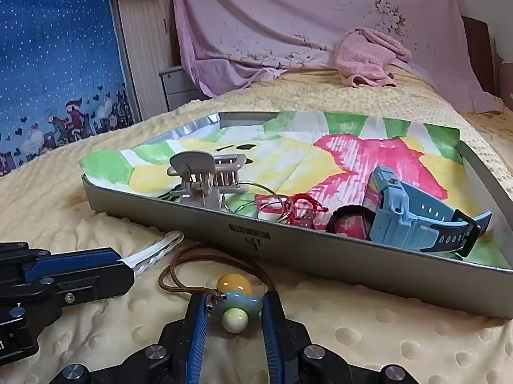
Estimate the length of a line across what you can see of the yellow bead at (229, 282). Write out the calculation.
True size ≈ 1.6 cm
Edges: (217, 281), (250, 285)
Apparent size = √((250 − 217)² + (285 − 281)²) = 33 px
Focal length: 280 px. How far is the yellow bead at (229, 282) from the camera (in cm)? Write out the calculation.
Depth = focal length × true size ÷ apparent size = 280 × 1.6 ÷ 33 = 13.6 cm
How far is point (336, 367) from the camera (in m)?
0.070
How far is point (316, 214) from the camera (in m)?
0.185
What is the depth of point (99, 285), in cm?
12.5
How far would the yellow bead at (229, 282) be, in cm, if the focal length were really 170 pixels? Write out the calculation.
Depth = focal length × true size ÷ apparent size = 170 × 1.6 ÷ 33 = 8.2 cm
